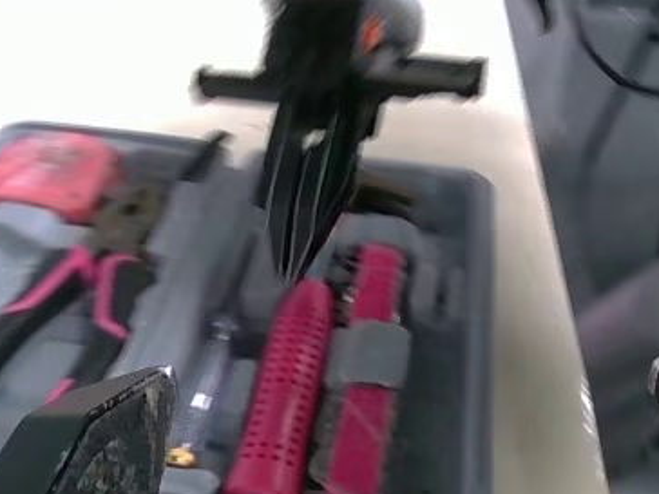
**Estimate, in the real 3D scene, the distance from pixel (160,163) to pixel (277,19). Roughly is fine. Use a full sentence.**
Taking depth into account, pixel (160,163) and pixel (277,19) are 12 centimetres apart.

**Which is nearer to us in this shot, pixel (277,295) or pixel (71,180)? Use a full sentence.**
Looking at pixel (277,295) and pixel (71,180), the camera sits closer to pixel (277,295).

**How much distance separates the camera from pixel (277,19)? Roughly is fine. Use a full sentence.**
The estimated depth of pixel (277,19) from the camera is 25 centimetres.

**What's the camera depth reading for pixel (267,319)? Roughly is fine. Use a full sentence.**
The camera is separated from pixel (267,319) by 27 centimetres.

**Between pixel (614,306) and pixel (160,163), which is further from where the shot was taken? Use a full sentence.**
Given pixel (160,163) and pixel (614,306), the farther one from the lens is pixel (614,306).

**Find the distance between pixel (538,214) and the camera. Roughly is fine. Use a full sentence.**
In this image, the depth of pixel (538,214) is roughly 33 centimetres.

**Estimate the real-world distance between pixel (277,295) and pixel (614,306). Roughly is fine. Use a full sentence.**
The straight-line distance between pixel (277,295) and pixel (614,306) is 27 centimetres.

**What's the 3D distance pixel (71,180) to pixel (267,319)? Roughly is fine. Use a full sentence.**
In the real scene, pixel (71,180) and pixel (267,319) are separated by 12 centimetres, point to point.

